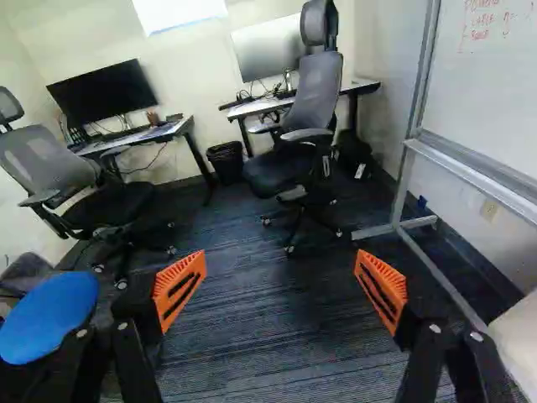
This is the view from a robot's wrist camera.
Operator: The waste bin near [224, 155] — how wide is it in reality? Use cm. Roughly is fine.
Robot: Somewhere near 31 cm.
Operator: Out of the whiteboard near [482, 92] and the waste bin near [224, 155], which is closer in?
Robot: That would be the whiteboard.
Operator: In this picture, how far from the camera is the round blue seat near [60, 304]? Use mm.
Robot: Looks like 670 mm.
